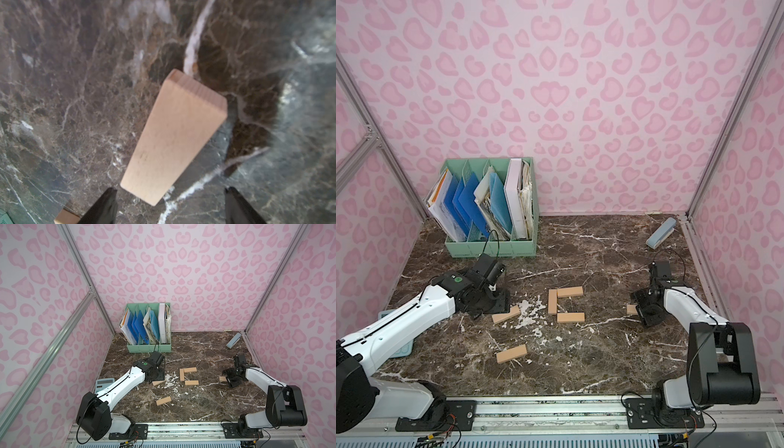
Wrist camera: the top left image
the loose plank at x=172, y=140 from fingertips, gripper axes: Right by 0.1 centimetres, up by 3.9 centimetres and back by 0.1 centimetres
